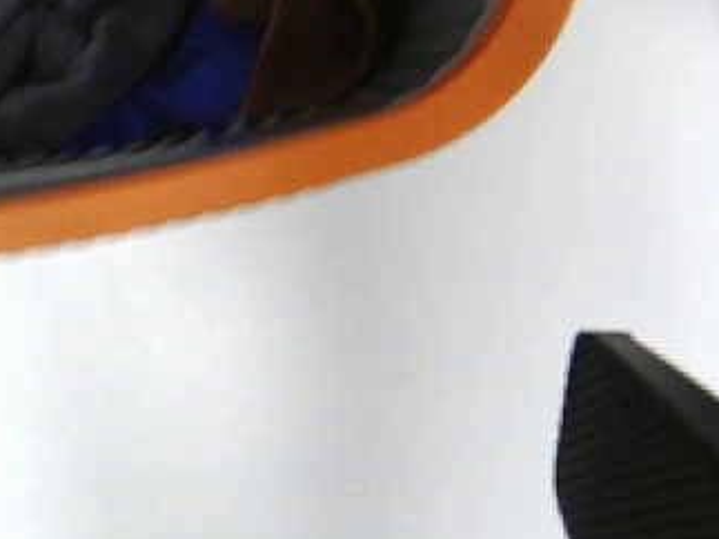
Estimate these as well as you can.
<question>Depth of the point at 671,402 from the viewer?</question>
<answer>Approximately 10.6 cm.</answer>
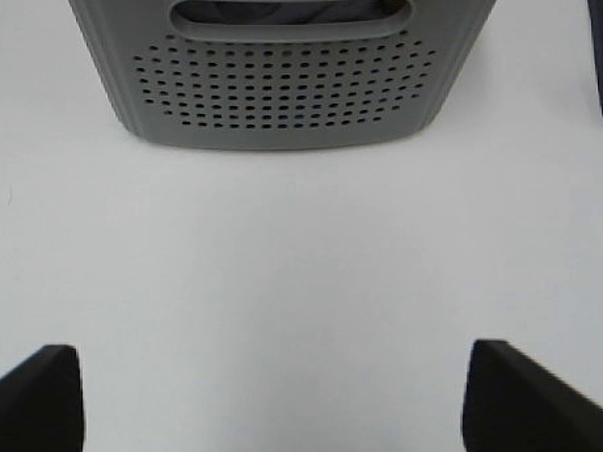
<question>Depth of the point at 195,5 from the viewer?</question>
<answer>Approximately 34.5 cm.</answer>
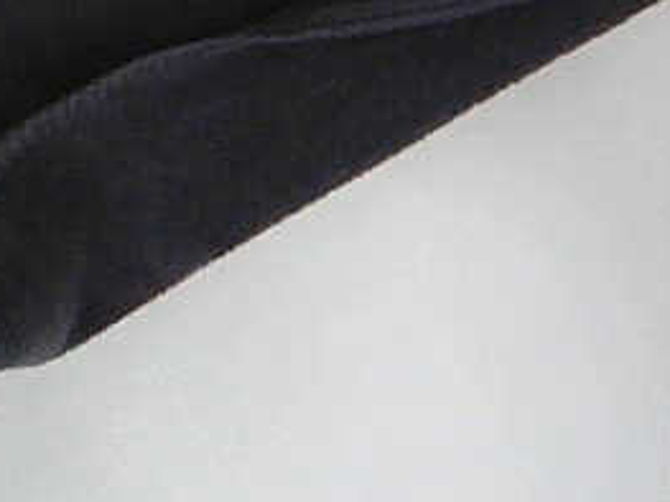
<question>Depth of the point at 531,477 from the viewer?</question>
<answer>Approximately 32.0 cm.</answer>
